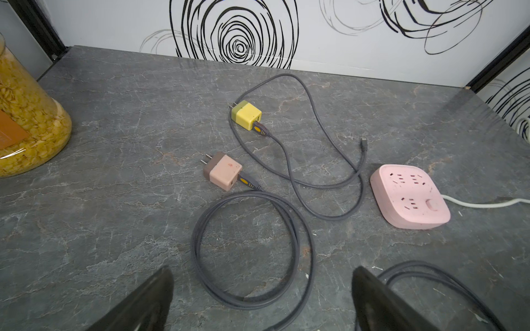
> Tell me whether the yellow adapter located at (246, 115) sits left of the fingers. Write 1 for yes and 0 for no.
1
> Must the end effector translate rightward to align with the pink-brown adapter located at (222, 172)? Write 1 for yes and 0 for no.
0
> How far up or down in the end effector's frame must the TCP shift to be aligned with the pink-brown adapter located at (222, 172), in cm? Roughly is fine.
You'd move 4 centimeters down.
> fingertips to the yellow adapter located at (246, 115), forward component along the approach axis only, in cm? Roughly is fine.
28 centimeters forward.
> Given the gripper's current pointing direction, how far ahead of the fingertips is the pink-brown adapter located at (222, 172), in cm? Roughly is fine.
18 centimeters in the pointing direction.
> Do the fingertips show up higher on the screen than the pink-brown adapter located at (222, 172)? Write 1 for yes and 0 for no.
0.
